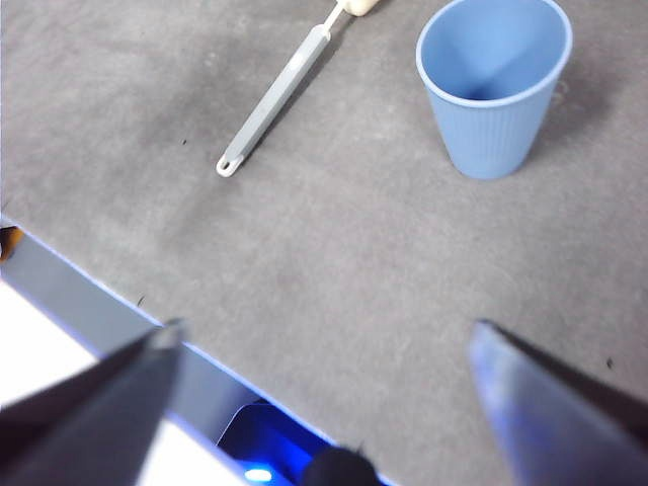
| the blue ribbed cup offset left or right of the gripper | Right by 106 millimeters. |
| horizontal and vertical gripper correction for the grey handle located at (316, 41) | Left by 13 millimeters and up by 92 millimeters. |
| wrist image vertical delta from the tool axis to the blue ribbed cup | Up by 77 millimeters. |
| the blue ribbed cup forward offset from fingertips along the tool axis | 213 millimeters. |
